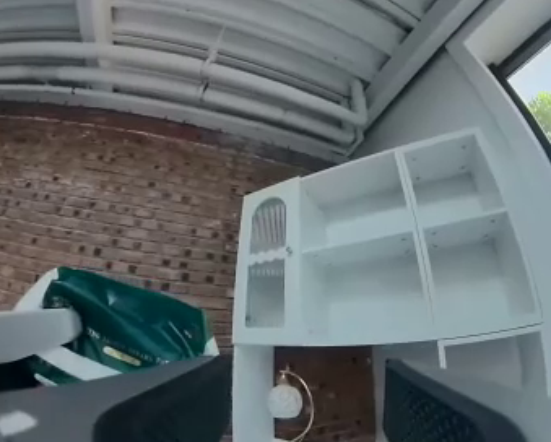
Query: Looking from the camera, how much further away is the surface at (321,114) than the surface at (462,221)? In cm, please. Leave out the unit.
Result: 89.5
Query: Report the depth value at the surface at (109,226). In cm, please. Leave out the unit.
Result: 112.3
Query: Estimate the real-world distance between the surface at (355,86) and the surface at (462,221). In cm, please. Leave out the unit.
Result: 132.5
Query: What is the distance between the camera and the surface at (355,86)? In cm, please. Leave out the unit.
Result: 152.1
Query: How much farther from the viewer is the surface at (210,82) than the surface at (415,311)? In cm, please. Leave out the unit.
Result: 56.7
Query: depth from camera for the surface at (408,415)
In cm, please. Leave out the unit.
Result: 5.8
